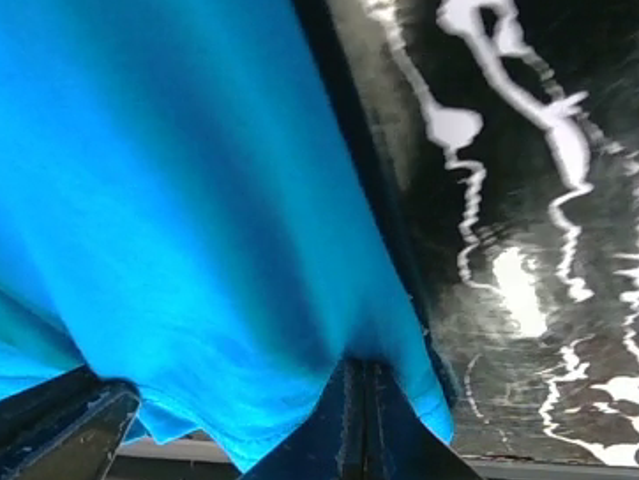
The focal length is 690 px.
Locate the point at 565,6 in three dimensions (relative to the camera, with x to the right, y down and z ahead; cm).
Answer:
(2.8, -2.6, 7.7)

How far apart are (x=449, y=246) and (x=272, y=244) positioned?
3.0 cm

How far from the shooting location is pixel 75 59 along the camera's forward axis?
0.099 meters

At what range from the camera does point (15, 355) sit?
7.28 inches

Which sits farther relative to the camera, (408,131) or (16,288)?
(16,288)

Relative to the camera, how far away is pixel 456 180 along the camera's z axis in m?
0.102

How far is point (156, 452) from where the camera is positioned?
26.5cm

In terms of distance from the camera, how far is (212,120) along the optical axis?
0.102 m

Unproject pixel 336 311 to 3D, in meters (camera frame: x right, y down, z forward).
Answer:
(0.003, 0.013, 0.128)

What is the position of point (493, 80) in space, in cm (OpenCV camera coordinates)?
(2.2, -2.0, 8.7)

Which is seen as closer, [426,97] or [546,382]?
[426,97]

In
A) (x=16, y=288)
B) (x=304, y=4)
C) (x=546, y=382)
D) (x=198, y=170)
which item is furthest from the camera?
(x=16, y=288)

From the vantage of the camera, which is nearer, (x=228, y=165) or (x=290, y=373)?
(x=228, y=165)

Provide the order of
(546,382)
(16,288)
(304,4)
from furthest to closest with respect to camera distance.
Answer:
(16,288)
(546,382)
(304,4)

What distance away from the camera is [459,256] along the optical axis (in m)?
0.114

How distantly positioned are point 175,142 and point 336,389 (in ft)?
0.173

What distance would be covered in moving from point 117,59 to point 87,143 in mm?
18

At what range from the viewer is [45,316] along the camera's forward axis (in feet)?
0.547

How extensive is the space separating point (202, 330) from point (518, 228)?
0.224 ft

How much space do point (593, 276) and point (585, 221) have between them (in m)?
0.013

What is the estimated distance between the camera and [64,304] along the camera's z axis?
0.152m

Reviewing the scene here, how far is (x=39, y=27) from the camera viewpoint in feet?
0.318

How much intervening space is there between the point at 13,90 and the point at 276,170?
40 mm
